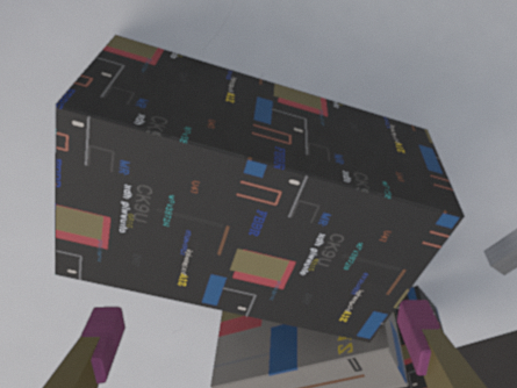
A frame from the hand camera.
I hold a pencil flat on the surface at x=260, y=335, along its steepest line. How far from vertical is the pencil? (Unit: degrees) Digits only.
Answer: 0
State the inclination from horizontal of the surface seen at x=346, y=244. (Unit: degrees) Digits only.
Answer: 0
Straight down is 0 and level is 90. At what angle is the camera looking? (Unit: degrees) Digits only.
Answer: 38
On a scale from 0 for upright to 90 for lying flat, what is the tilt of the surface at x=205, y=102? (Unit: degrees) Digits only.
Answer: 0
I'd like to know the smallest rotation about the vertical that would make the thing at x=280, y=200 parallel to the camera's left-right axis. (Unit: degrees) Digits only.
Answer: 16
